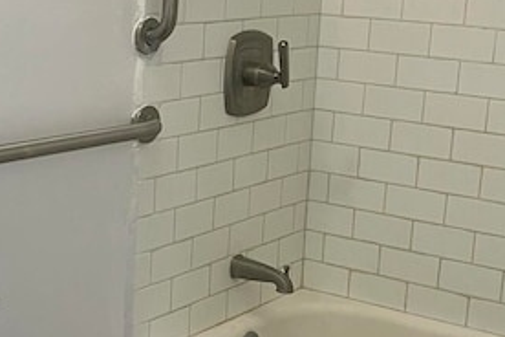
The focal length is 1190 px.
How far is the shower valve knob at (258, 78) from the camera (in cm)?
270.1
